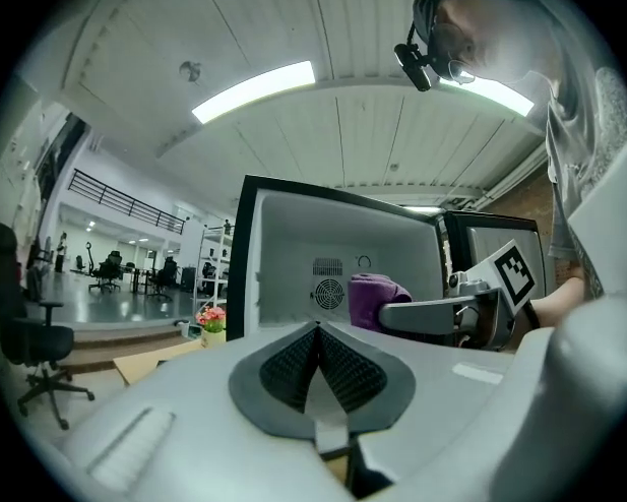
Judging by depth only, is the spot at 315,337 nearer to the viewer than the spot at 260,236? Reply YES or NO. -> YES.
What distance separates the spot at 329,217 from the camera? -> 266 mm.
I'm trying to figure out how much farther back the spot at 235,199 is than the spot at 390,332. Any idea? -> 3140 mm.
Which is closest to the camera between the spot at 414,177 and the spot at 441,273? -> The spot at 441,273.
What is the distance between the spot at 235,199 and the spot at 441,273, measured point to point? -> 3880 mm.
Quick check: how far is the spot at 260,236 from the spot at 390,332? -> 198 mm.
